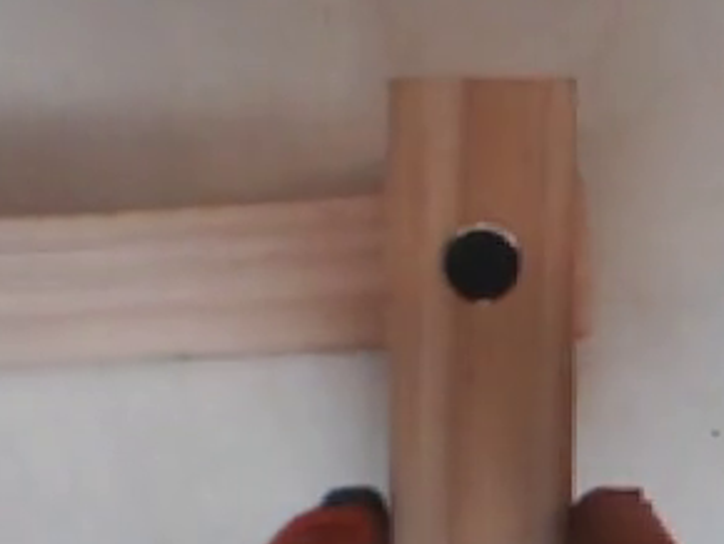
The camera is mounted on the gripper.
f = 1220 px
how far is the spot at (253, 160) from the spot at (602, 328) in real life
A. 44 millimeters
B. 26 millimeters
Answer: A.
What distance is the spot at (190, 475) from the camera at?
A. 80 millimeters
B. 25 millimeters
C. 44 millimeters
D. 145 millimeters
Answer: D.
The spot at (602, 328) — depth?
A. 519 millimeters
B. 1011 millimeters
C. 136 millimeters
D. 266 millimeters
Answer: C.
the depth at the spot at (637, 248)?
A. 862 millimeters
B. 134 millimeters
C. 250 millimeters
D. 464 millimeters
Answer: B.
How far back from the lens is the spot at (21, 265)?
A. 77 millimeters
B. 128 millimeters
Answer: B.
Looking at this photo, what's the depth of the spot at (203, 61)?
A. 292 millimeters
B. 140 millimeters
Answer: B.
